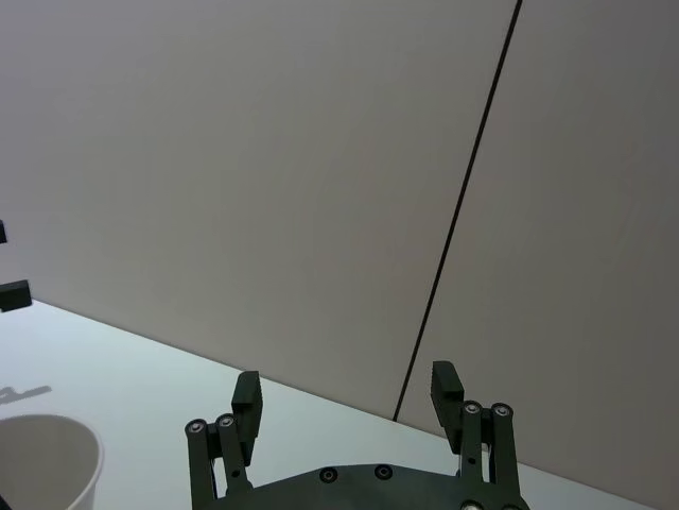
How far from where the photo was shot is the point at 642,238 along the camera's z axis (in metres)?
0.350

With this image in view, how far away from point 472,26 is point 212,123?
0.858 ft

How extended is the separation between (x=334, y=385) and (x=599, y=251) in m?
0.306

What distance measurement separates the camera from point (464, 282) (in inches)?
15.98

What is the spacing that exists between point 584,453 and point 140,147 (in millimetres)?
576

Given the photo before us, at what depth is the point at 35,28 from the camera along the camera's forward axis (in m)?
0.454

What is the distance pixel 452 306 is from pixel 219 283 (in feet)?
0.867

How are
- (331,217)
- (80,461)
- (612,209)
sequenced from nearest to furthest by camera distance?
(80,461) → (612,209) → (331,217)

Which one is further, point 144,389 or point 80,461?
point 144,389

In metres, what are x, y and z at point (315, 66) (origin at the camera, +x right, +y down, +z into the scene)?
(-0.019, -0.174, 0.383)

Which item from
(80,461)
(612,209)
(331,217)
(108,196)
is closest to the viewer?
(80,461)

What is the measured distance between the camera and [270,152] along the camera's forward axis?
0.423 metres

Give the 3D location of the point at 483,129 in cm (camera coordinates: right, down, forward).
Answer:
(12.7, -10.9, 36.0)

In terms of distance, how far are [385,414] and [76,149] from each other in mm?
478

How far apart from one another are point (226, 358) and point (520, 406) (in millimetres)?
342

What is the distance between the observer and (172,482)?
15.11 inches

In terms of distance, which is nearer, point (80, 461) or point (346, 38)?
point (80, 461)

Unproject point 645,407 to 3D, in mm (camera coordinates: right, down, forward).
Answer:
(295, 145, 394)

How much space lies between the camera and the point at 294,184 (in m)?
0.425

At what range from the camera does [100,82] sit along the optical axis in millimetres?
454

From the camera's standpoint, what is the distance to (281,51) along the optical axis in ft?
1.274

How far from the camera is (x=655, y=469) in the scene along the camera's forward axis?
41.0 centimetres

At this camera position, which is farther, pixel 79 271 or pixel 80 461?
pixel 79 271
